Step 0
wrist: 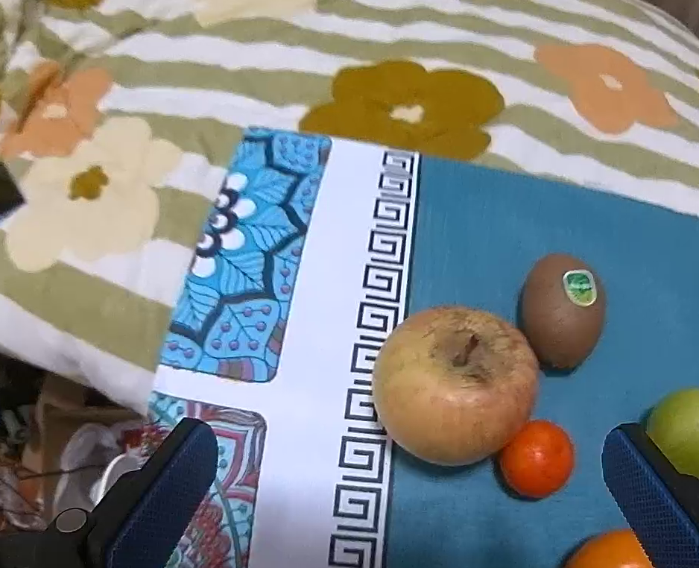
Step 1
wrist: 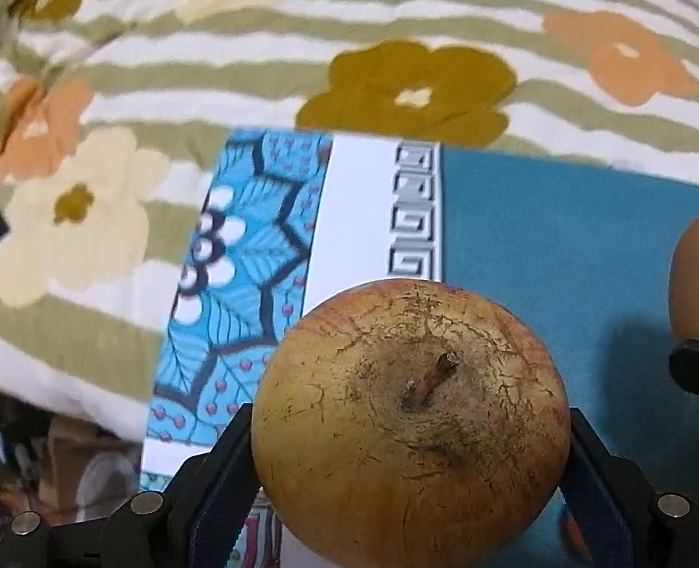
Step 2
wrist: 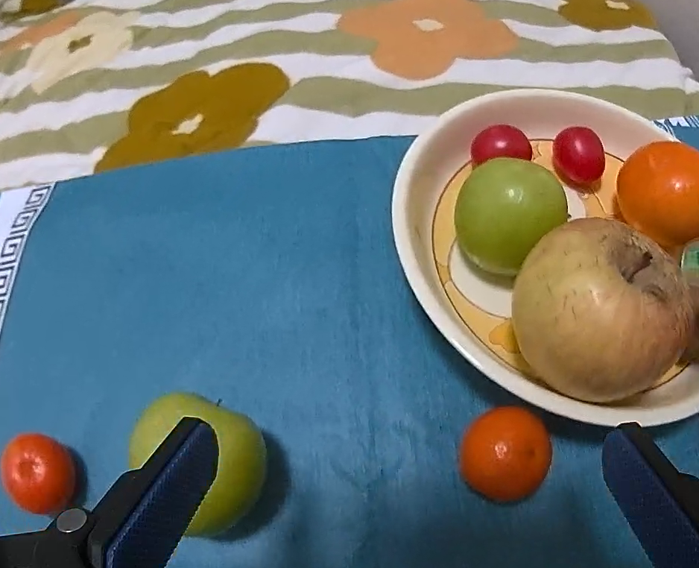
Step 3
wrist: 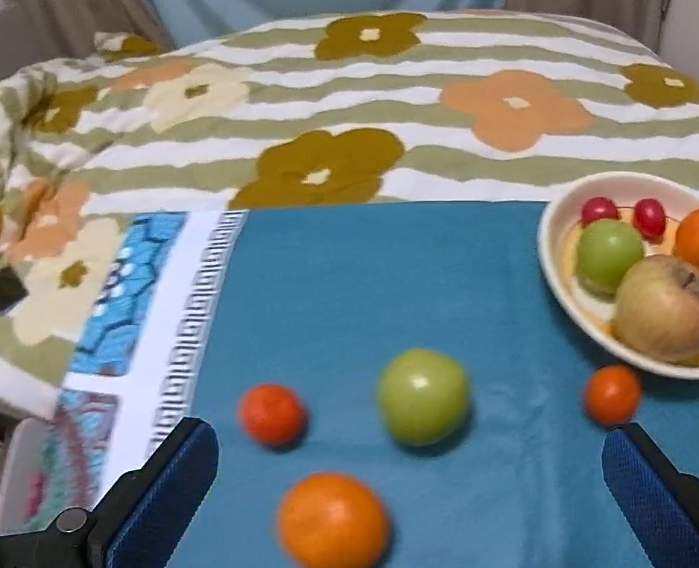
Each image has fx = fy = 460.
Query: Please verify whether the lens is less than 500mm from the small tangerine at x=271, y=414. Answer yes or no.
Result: Yes
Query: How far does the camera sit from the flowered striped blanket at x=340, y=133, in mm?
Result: About 794mm
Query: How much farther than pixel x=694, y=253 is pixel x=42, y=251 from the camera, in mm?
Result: About 489mm
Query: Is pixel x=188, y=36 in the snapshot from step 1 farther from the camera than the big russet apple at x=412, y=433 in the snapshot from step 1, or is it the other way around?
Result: Pixel x=188, y=36 in the snapshot from step 1
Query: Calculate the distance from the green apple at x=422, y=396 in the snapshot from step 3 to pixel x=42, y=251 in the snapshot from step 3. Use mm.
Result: About 849mm
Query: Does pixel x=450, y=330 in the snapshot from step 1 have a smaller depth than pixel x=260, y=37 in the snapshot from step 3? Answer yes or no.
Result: Yes
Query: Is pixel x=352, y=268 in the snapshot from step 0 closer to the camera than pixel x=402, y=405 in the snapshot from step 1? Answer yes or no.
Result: No
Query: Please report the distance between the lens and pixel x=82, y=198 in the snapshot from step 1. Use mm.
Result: About 506mm
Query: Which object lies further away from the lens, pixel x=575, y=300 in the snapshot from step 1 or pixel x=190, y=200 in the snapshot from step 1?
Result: Pixel x=190, y=200 in the snapshot from step 1
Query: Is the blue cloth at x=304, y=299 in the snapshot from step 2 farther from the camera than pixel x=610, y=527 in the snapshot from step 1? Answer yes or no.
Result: Yes
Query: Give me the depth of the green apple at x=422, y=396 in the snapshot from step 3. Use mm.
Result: About 240mm
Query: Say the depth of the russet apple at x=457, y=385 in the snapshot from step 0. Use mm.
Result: About 171mm
